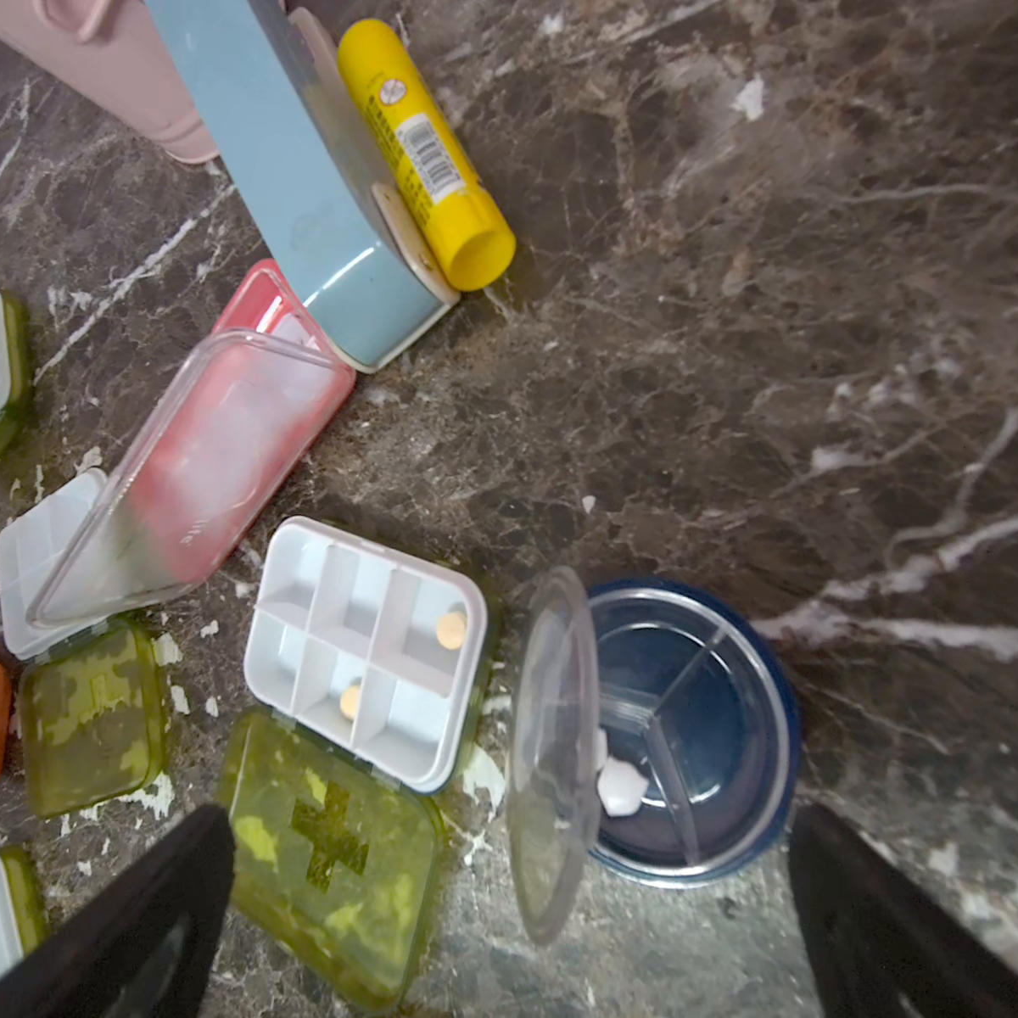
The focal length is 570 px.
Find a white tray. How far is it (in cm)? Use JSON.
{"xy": [355, 602], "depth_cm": 19.7}
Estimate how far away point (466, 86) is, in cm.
20.9
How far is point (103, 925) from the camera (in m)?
0.069
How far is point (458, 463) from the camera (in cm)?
20.0
